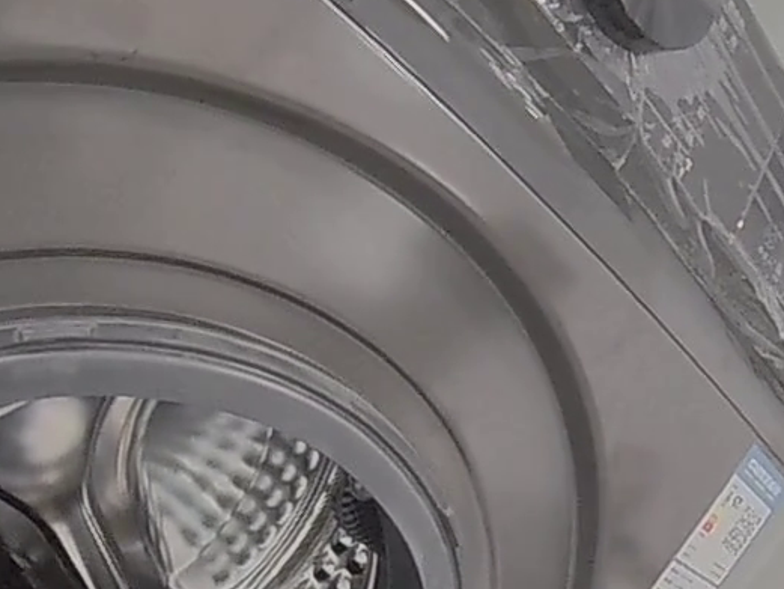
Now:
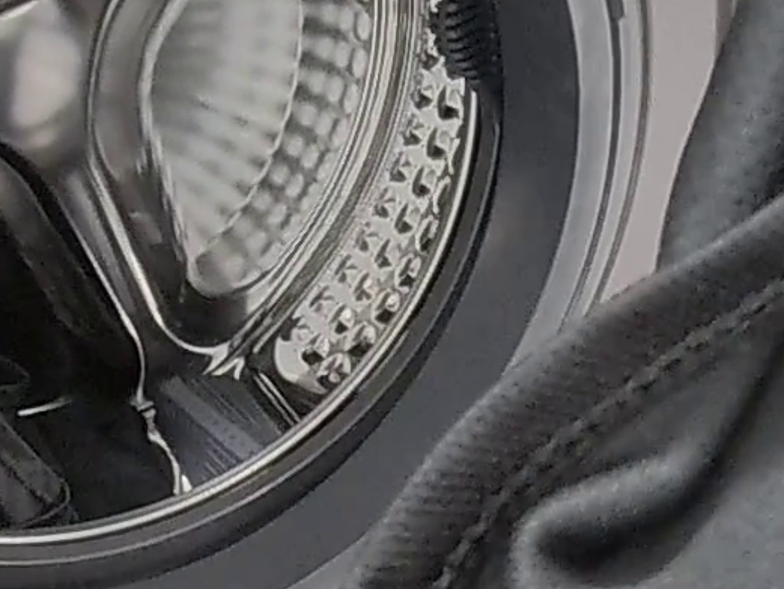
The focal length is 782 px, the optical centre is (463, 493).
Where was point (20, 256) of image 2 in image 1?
[22, 574]
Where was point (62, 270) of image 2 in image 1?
[58, 583]
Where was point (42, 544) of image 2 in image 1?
out of view
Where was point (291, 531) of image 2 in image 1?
out of view
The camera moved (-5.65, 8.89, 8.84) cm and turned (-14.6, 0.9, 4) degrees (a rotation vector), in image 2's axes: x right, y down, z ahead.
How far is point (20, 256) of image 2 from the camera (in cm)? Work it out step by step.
Match in image 1: (22, 574)
Lens distortion: too large to triangulate
Depth by eye ≈ 42.4 cm
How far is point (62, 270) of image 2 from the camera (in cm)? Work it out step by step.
Match in image 1: (58, 583)
Lens distortion: too large to triangulate
Depth by eye ≈ 44.6 cm
